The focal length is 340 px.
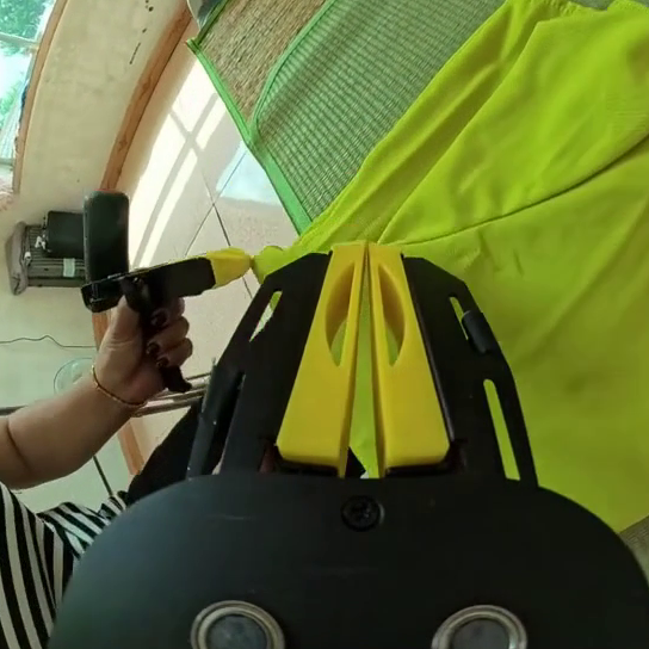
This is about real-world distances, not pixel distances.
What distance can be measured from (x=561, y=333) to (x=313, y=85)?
390 millimetres

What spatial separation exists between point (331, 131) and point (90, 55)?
3.45m

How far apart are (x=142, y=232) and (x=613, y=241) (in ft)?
10.59

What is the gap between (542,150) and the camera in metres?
0.19

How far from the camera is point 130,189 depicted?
9.400 ft

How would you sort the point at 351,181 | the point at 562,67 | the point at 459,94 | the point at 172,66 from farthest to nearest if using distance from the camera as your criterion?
the point at 172,66 → the point at 351,181 → the point at 459,94 → the point at 562,67

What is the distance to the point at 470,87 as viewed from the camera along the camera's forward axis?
22.1cm

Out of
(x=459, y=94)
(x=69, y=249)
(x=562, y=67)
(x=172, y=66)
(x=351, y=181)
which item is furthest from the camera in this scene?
(x=69, y=249)

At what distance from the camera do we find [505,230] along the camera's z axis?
0.21 meters

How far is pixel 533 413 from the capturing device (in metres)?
0.22

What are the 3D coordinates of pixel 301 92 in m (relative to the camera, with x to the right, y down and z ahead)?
(-0.037, -0.292, 0.364)

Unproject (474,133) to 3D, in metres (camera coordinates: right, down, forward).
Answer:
(0.117, -0.148, 0.218)

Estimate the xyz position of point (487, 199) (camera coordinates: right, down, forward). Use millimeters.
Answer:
(125, -92, 225)

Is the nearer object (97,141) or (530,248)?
(530,248)

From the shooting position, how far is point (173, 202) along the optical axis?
2.24 meters

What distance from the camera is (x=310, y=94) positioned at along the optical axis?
0.35 meters

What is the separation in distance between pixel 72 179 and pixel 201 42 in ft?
12.37

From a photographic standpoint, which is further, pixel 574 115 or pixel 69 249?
pixel 69 249

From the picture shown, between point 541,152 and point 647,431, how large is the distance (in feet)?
0.74

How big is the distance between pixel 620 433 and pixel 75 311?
4698 millimetres

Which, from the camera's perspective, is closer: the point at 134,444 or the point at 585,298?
the point at 585,298

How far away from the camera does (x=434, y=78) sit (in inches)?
9.39

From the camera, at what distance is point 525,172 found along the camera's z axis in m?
0.20
